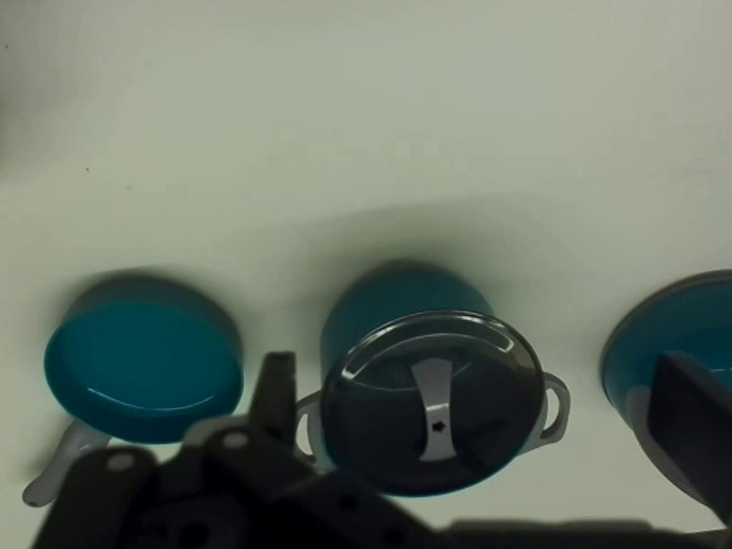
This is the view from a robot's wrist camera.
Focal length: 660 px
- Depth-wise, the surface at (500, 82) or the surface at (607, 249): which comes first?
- the surface at (500, 82)
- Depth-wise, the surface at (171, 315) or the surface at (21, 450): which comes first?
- the surface at (171, 315)
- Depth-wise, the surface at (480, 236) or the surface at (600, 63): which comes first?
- the surface at (600, 63)
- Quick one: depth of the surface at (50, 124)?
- 32 centimeters
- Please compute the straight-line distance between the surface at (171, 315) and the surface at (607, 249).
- 26 centimeters
